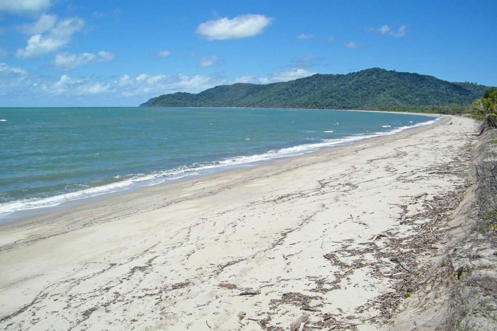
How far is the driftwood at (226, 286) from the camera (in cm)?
540.2
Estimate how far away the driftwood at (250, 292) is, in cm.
509.4
